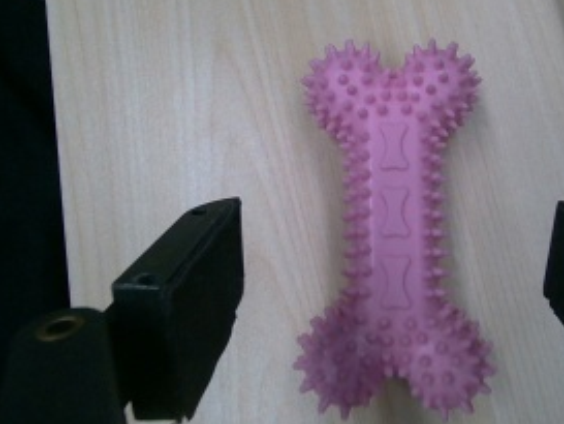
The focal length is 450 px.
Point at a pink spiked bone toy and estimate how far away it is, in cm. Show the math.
Pixel: (391, 331)
Edge pixels: (394, 71), (394, 375)
Size in pixels = 375 - 71 = 304 px
Physical size ≈ 9.6 cm
Distance = focal length × physical size / size in pixels = 450 × 9.6 / 304 = 14.2 cm
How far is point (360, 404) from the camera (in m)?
0.130
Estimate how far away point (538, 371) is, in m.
0.152
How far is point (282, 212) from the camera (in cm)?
16.7
